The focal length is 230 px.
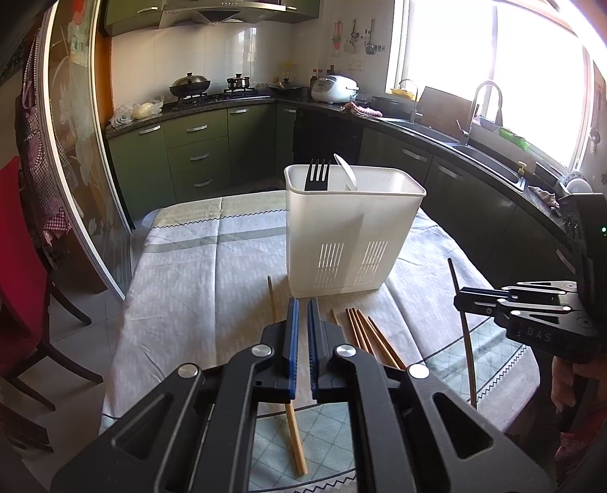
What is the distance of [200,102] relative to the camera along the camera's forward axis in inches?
54.00

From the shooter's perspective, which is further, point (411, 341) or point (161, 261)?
point (161, 261)

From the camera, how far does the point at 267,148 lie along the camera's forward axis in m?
1.76

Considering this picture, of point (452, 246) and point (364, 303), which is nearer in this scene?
point (364, 303)

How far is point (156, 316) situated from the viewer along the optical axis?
0.843 ft

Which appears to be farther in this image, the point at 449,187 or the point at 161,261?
the point at 449,187

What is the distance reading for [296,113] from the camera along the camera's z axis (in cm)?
139.5

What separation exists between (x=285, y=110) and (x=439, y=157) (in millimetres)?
1155

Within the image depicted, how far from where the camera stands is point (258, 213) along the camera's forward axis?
0.44m

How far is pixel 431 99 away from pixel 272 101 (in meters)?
1.13

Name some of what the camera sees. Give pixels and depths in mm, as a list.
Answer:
- white caddy [353, 243]: 242 mm

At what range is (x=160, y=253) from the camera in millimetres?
344

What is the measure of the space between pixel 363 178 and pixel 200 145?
5.110 feet

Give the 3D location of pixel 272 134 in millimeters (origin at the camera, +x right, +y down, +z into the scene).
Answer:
(-230, -908, 1701)

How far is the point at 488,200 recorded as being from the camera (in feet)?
2.12

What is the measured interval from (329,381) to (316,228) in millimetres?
165

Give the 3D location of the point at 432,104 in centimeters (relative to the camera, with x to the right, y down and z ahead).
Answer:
(80.9, -88.9, 107.3)

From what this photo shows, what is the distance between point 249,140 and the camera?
1628 millimetres
